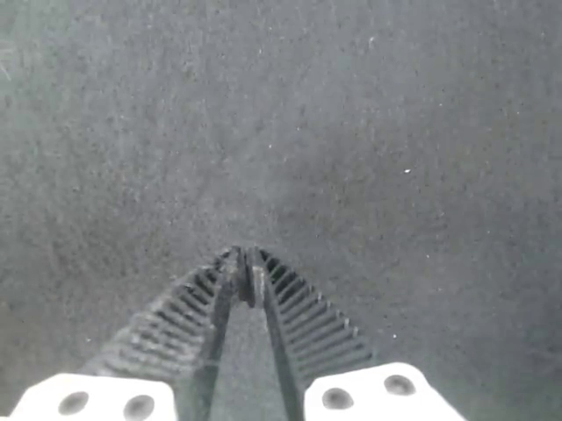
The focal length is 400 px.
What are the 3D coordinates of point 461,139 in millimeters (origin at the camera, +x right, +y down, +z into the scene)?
(67, -24, 145)

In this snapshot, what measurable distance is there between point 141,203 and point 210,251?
0.103 ft

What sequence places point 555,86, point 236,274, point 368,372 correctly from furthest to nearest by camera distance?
point 555,86 → point 236,274 → point 368,372

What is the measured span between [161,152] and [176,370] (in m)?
0.089

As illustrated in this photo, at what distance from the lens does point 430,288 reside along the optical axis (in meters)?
0.151

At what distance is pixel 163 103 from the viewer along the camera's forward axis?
0.146 m

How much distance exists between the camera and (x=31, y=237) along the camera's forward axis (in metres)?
0.152

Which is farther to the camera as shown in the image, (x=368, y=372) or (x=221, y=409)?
(x=221, y=409)

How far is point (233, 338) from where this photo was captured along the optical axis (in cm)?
15.4

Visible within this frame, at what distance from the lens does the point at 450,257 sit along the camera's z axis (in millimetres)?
149

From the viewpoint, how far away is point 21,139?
0.148 meters

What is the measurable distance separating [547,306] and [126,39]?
0.184 metres

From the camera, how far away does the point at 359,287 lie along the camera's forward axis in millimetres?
151

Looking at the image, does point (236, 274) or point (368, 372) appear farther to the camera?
point (236, 274)

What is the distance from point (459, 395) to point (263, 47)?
15.1cm

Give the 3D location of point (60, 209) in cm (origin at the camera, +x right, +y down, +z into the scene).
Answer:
(-8.1, 0.2, 15.1)

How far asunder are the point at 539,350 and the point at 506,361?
0.044ft

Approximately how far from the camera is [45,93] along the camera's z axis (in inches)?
5.76

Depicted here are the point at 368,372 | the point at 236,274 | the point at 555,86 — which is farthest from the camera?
the point at 555,86

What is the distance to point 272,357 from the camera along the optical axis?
0.155 metres

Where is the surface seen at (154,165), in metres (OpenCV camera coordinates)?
(-0.045, -0.014, 0.148)
